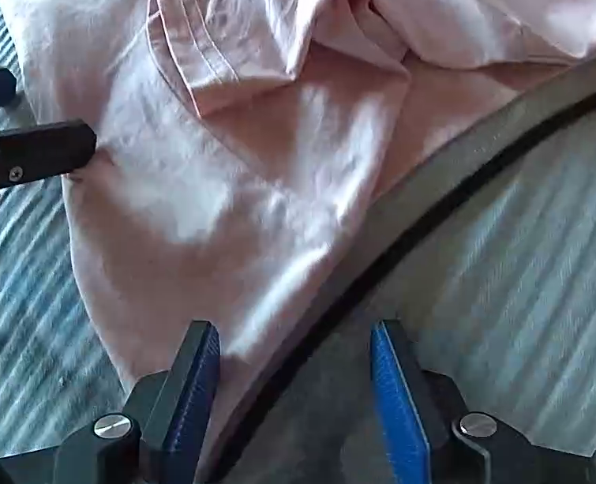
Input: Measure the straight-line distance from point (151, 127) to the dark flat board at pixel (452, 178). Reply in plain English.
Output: The vector from point (151, 127) to the dark flat board at pixel (452, 178) has a length of 9.9 centimeters.
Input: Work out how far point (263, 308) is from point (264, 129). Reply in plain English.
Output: In the real scene, point (263, 308) and point (264, 129) are separated by 5.5 centimeters, point to point.
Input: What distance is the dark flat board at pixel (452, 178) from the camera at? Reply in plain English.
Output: Along the camera's viewing axis, the dark flat board at pixel (452, 178) is 13.7 centimeters out.
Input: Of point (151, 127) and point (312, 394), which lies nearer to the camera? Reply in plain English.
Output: Of point (151, 127) and point (312, 394), the one in front from the camera's view is point (312, 394).
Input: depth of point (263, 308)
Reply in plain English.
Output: The scene depth at point (263, 308) is 12.8 centimeters.
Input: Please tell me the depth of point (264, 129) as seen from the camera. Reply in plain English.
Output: The scene depth at point (264, 129) is 14.7 centimeters.
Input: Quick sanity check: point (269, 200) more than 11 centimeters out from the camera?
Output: yes
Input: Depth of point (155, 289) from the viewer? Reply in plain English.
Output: Relative to the camera, point (155, 289) sits at a depth of 13.8 centimeters.
